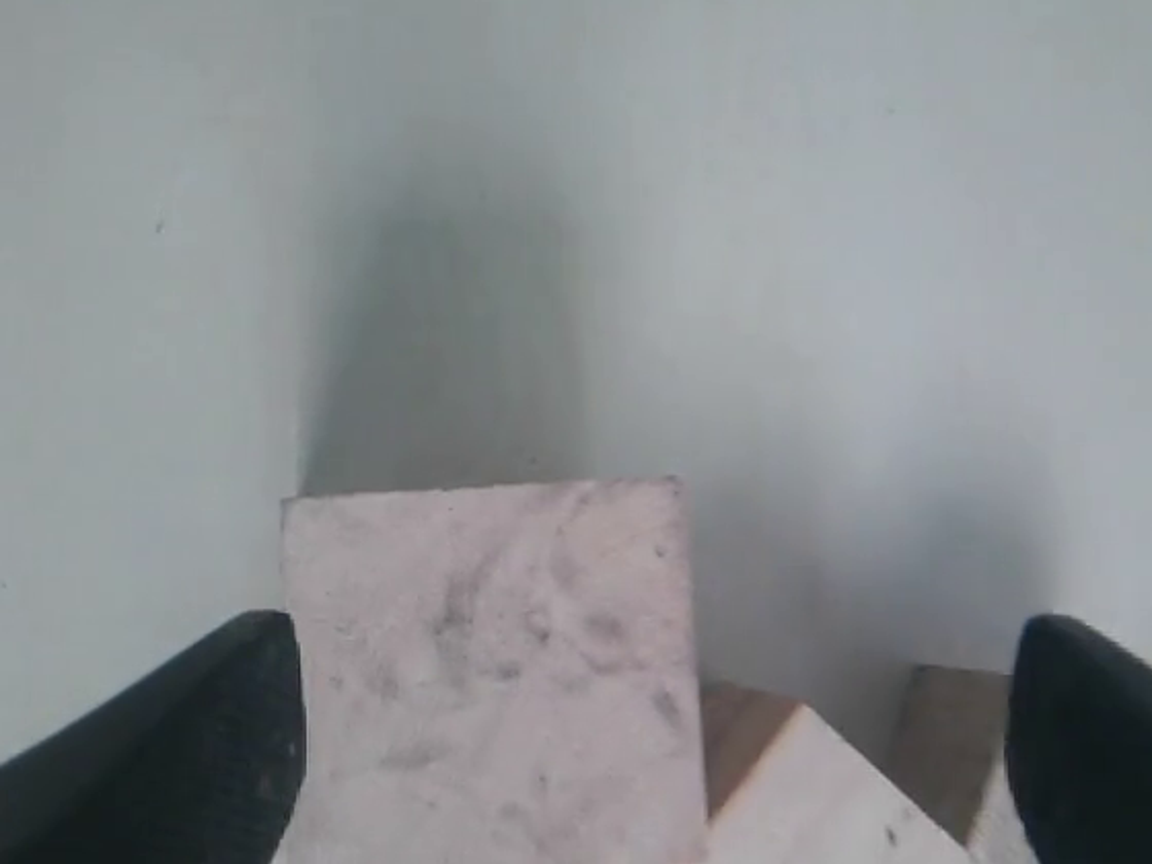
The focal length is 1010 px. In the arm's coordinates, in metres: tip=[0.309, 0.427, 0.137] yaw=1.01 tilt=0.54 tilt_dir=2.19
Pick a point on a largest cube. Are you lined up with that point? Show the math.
Largest cube: at (490, 681)
Going straight down, the gripper lands at: (554, 628)
Gap right in the picture ≈ -0.012 m
Gap up in the picture ≈ -0.010 m
Picture right, in the arm's axes = (cos(yaw), sin(yaw)) = (cos(1.01), sin(1.01)) = (0.532, 0.847)
Picture up, in the arm's axes = (-sin(yaw), cos(yaw)) = (-0.847, 0.532)
Move = gap right * picture right + gap up * picture up = -0.012 * (0.532, 0.847) + (-0.010) * (-0.847, 0.532) = (0.002, -0.015) m
Goal = tip + move = (0.309, 0.427) + (0.002, -0.015) = (0.311, 0.412) m
Length of the move = sqrt(0.002^2 + (-0.015)^2) = 0.015 m
Lined up (within 0.02 m)? 0.015 < 0.02, so yes
